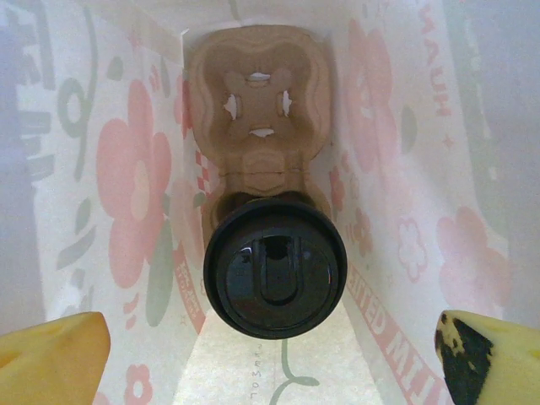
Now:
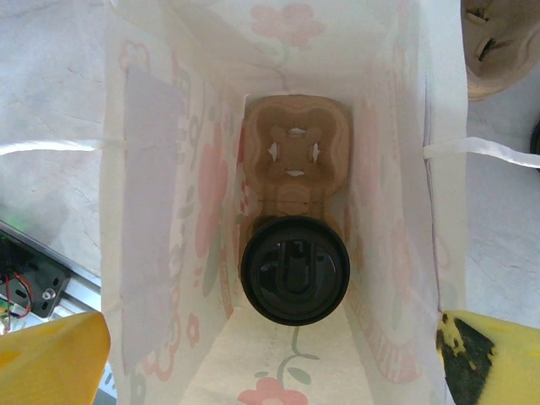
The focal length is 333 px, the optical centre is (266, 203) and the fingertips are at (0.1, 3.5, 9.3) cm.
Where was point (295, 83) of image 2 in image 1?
[249, 8]
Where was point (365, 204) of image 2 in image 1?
[367, 169]
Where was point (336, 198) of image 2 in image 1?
[318, 161]
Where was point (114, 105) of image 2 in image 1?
out of view
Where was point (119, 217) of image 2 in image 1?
out of view
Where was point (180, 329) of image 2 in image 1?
[113, 401]
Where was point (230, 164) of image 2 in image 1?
[173, 134]
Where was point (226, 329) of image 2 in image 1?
[196, 352]
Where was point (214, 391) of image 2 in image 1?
out of view
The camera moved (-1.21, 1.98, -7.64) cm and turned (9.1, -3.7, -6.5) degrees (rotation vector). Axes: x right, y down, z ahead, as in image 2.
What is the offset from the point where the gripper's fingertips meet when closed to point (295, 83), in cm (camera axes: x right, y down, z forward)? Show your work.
In image 1: (249, 8)
Lens distortion: small
Corrected for the turn = (249, 8) rotated by (-9.1, 3.7, 6.5) degrees = (289, 74)
Disparity in y = 74 - 83 = -9 px, too small to triangulate
Estimated depth: about 29.5 cm
Right of the camera = (x - centre x) * depth / focal length = (295 - 266) * 29.5 / 333 = 2.6 cm
Down from the camera = (y - centre y) * depth / focal length = (83 - 203) * 29.5 / 333 = -10.6 cm
From the fingertips = (right, down, depth) - fingertips = (2.6, -10.6, 29.5) - (0.1, 3.5, 9.3) = (2.5, -14.1, 20.2) cm
Between the fingers? no
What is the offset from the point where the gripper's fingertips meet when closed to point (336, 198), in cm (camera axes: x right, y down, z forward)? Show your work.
In image 1: (318, 161)
Lens distortion: small
Corrected for the turn = (318, 161) rotated by (-9.1, 3.7, 6.5) degrees = (341, 221)
Disparity in y = 221 - 198 = 23 px
Pixels from centre = 221 - 203 = 18 px
Depth = (focal length * move down - pixels from centre * move ahead) / disparity = (333 * 1.98 - 18 * (-7.64)) / 23 = (659.34 - (-137.52)) / 23 = 796.86 / 23 = 34.6 cm
Right of the camera = (x - centre x) * depth / focal length = (336 - 266) * 34.6 / 333 = 7.3 cm
Down from the camera = (y - centre y) * depth / focal length = (198 - 203) * 34.6 / 333 = -0.5 cm
From the fingertips = (right, down, depth) - fingertips = (7.3, -0.5, 34.6) - (0.1, 3.5, 9.3) = (7.2, -4.0, 25.3) cm
Between the fingers? no
